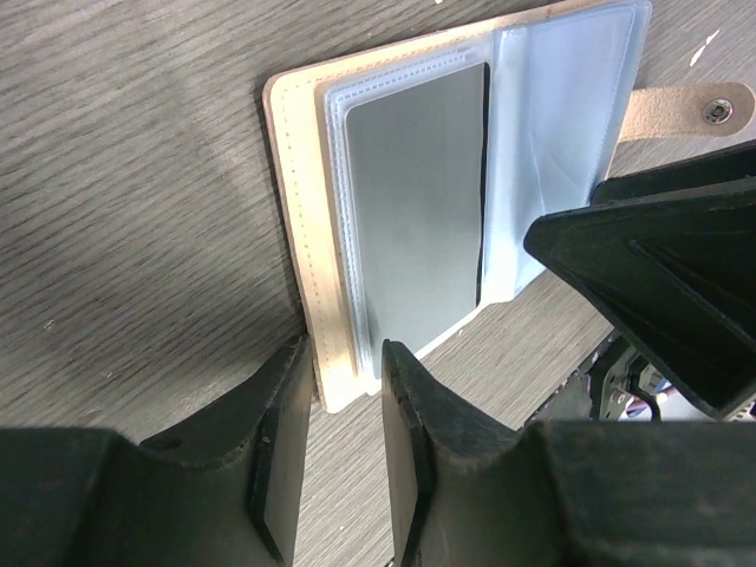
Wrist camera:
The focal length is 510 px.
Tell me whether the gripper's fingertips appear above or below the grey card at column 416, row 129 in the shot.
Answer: below
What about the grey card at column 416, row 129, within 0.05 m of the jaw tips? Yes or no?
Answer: no
